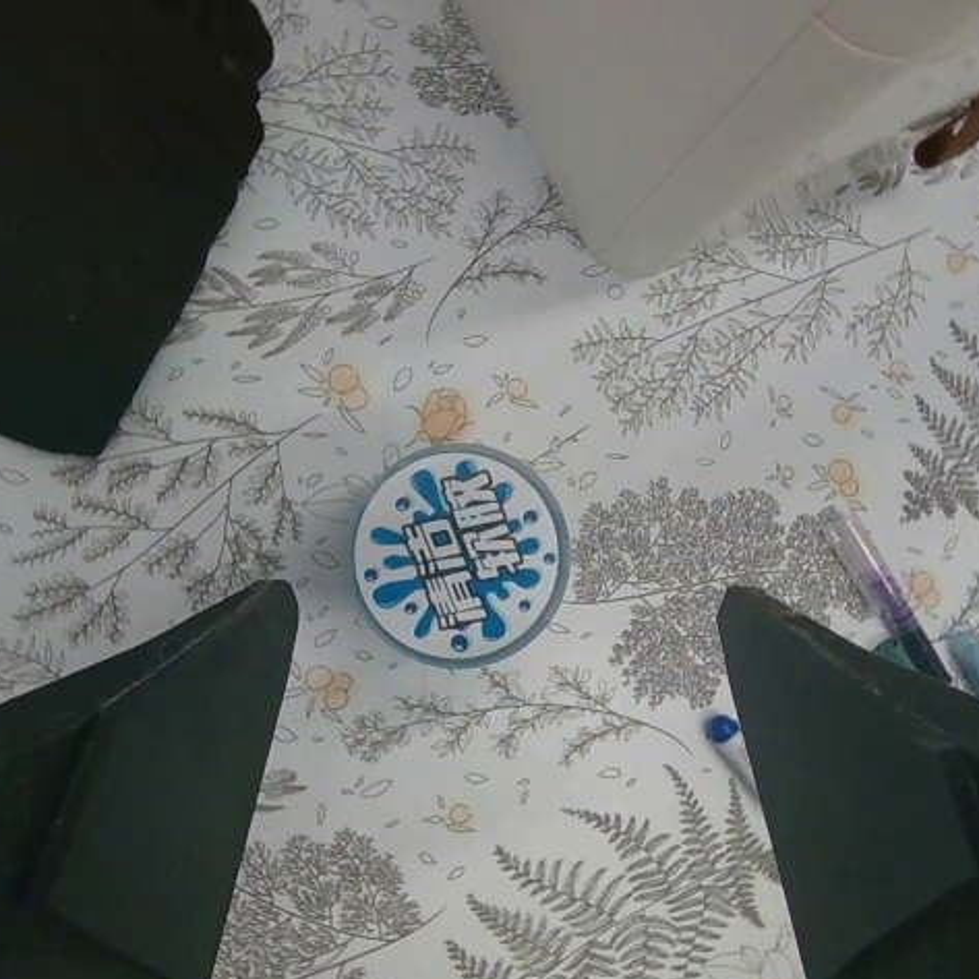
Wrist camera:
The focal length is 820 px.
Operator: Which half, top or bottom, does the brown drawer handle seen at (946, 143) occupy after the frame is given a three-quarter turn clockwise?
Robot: top
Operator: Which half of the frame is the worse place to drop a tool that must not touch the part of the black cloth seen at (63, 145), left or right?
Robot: left
